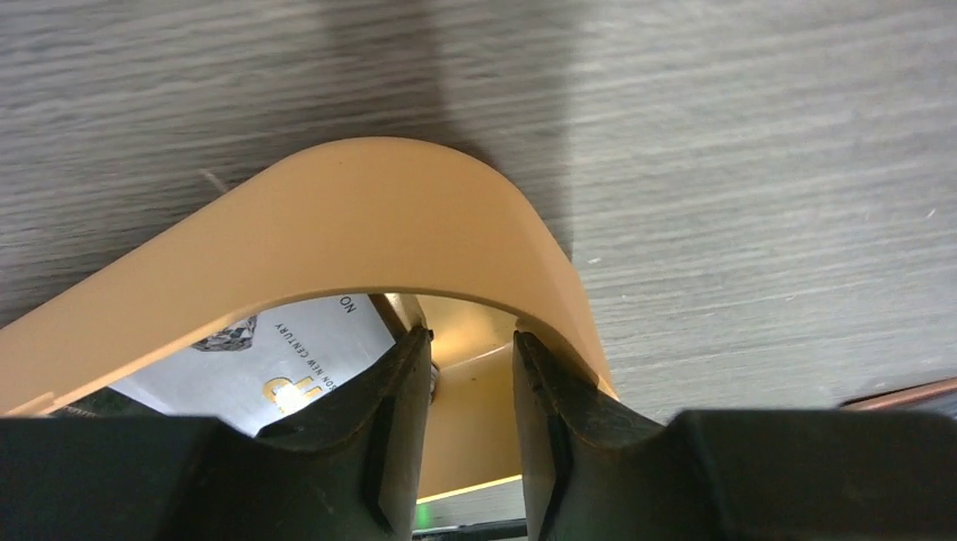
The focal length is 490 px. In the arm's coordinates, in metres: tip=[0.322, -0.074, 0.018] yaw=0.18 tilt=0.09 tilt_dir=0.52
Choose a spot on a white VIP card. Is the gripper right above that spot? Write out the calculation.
White VIP card: at (251, 374)
Spot straight below the gripper: (468, 317)
Offset right in the picture ≈ -0.067 m
Offset up in the picture ≈ -0.007 m
Picture right, in the arm's axes = (cos(yaw), sin(yaw)) = (cos(0.18), sin(0.18)) = (0.984, 0.179)
Picture up, in the arm's axes = (-sin(yaw), cos(yaw)) = (-0.179, 0.984)
Move = offset right × picture right + offset up × picture up = -0.067 × (0.984, 0.179) + (-0.007) × (-0.179, 0.984) = (-0.065, -0.019) m
Target = tip + move = (0.322, -0.074) + (-0.065, -0.019) = (0.257, -0.093) m
Distance to move = √((-0.065)² + (-0.019)²) = 0.068 m
Lined up (within 0.02 m)? 0.068 ≥ 0.02, so no
